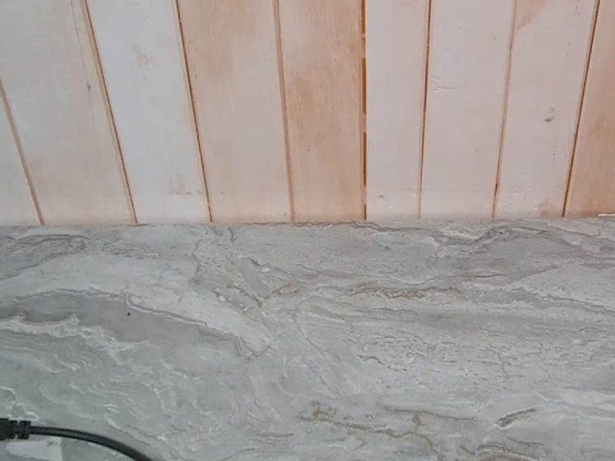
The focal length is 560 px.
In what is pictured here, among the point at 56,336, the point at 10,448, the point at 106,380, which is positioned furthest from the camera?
the point at 56,336

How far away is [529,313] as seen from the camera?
0.341 metres

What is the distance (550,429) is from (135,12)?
402 millimetres

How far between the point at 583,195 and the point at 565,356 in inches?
9.13

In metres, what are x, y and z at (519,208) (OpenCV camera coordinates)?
(0.197, -0.019, 0.494)

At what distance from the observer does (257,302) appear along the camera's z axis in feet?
1.241

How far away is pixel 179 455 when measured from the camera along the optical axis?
10.73 inches

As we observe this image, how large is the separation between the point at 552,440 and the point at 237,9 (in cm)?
36.6

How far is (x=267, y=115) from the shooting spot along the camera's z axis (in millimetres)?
487

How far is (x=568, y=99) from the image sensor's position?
0.455 meters

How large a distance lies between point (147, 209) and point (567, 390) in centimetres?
38.2

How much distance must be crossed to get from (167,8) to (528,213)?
333 mm

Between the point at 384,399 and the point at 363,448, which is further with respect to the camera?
the point at 384,399

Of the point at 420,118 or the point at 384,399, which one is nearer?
the point at 384,399

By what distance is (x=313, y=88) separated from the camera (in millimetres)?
475

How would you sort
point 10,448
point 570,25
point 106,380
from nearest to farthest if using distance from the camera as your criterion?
1. point 10,448
2. point 106,380
3. point 570,25

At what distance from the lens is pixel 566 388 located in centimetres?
28.0

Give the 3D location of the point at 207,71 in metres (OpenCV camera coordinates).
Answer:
(-0.071, -0.113, 0.479)

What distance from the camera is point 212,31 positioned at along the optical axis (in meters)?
0.467

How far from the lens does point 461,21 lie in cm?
44.3

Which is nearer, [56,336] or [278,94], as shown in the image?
[56,336]

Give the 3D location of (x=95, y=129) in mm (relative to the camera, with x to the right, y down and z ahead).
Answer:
(-162, -72, 504)

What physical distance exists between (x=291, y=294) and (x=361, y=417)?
118 millimetres
